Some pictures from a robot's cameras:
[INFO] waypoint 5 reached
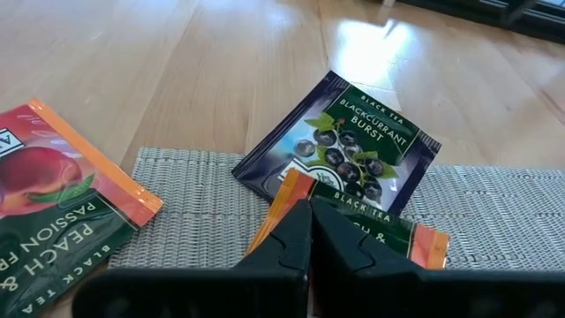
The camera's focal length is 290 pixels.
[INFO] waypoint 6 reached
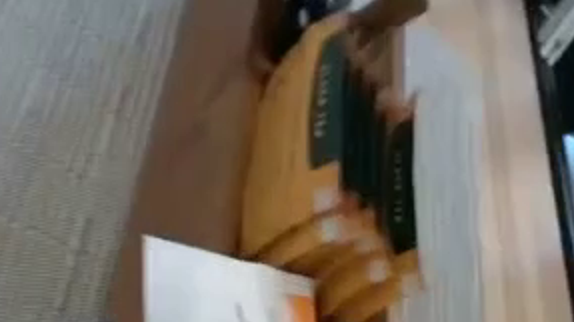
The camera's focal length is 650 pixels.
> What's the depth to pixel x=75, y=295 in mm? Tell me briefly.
I'd estimate 187 mm.
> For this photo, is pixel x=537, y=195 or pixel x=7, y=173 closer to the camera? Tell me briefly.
Should be pixel x=7, y=173.
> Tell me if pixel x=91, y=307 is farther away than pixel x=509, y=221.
no
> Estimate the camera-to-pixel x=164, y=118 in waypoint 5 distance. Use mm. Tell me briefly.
The depth is 124 mm.
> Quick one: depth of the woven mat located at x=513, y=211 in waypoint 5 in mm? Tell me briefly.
Around 136 mm.
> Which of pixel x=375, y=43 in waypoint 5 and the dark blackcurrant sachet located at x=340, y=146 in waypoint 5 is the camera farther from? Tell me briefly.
Pixel x=375, y=43 in waypoint 5 lies farther out.
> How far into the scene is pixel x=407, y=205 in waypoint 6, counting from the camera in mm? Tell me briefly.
Looks like 189 mm.
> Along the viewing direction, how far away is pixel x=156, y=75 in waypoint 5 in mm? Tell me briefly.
Depth: 139 mm.
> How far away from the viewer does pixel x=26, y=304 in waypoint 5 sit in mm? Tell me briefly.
It's 75 mm away.
